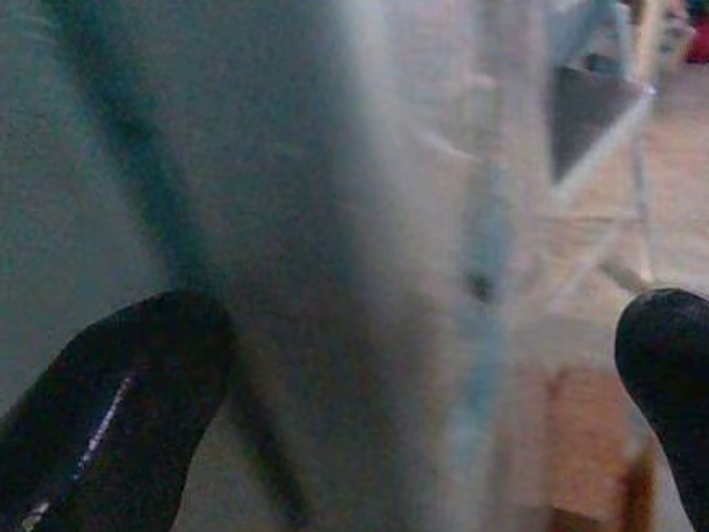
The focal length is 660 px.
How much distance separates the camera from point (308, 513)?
0.138 metres.

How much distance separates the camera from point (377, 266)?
0.095 metres.

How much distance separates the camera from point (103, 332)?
0.082 metres.

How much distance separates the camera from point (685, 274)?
1.092 metres.

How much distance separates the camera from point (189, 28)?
0.074 metres.

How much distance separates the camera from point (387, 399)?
0.106 metres.

